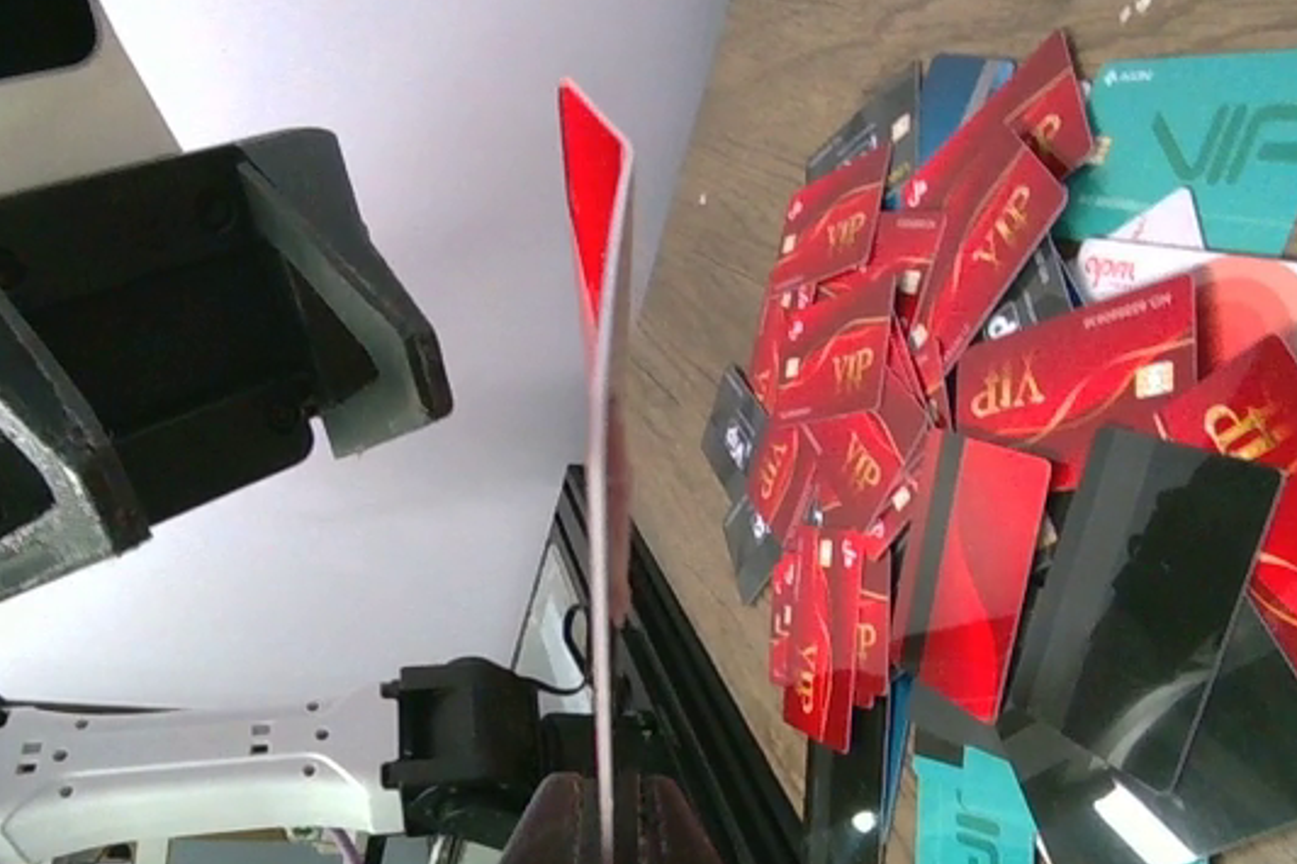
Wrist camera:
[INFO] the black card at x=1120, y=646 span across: 50 mm.
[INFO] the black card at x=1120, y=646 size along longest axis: 85 mm.
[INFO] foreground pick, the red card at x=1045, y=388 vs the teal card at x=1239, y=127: The teal card.
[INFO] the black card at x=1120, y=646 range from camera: 252 mm.
